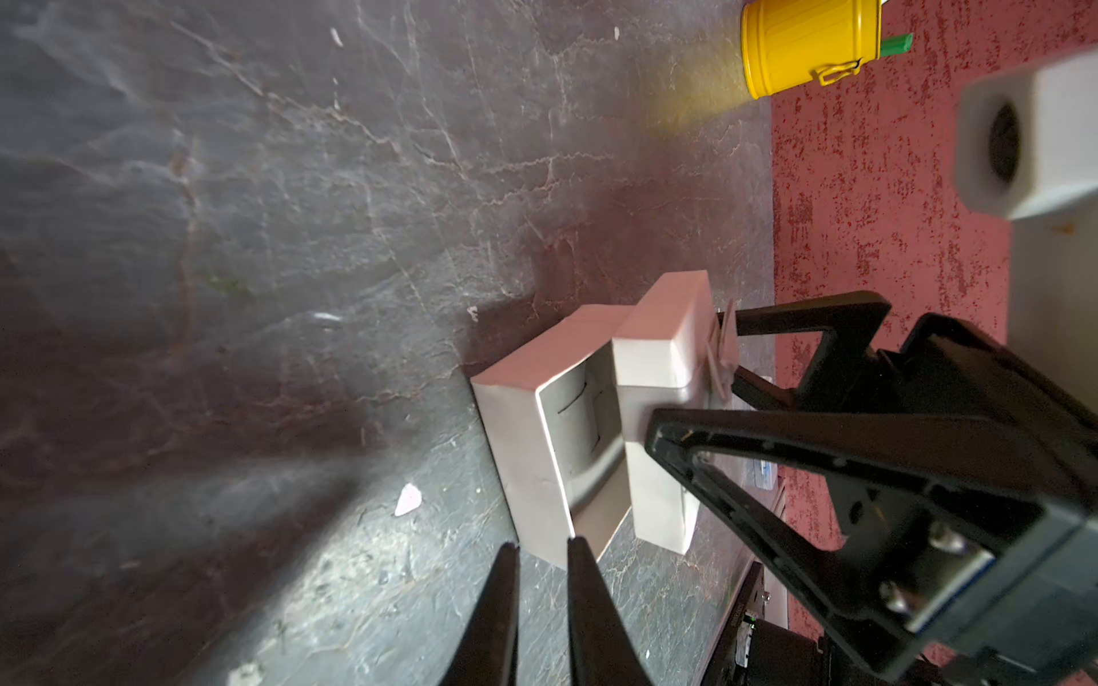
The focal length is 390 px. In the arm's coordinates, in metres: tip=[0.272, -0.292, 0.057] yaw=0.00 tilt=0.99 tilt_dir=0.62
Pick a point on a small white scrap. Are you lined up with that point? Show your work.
Small white scrap: at (409, 501)
Spot straight below the gripper: (434, 512)
Error right in the picture ≈ -0.009 m
Error up in the picture ≈ 0.006 m
Picture right, in the arm's axes = (cos(yaw), sin(yaw)) = (cos(0.00), sin(0.00)) = (1.000, 0.000)
Picture up, in the arm's axes = (-sin(yaw), cos(yaw)) = (0.000, 1.000)
Move = error right × picture right + error up × picture up = -0.009 × (1.000, 0.000) + 0.006 × (0.000, 1.000) = (-0.009, 0.006) m
New position = tip + move = (0.272, -0.292) + (-0.009, 0.006) = (0.263, -0.286) m
Length of the move = √((-0.009)² + 0.006²) = 0.011 m
Lined up (within 0.02 m)? 0.011 < 0.02, so yes
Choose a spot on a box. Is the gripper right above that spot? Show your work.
Box: at (546, 439)
Spot straight below the gripper: (434, 512)
Error right in the picture ≈ 0.016 m
Error up in the picture ≈ 0.024 m
Picture right, in the arm's axes = (cos(yaw), sin(yaw)) = (cos(0.00), sin(0.00)) = (1.000, 0.000)
Picture up, in the arm's axes = (-sin(yaw), cos(yaw)) = (0.000, 1.000)
Move = error right × picture right + error up × picture up = 0.016 × (1.000, 0.000) + 0.024 × (0.000, 1.000) = (0.016, 0.024) m
New position = tip + move = (0.272, -0.292) + (0.016, 0.024) = (0.288, -0.268) m
Length of the move = √(0.016² + 0.024²) = 0.029 m
Lined up (within 0.02 m)? 0.029 ≥ 0.02, so no
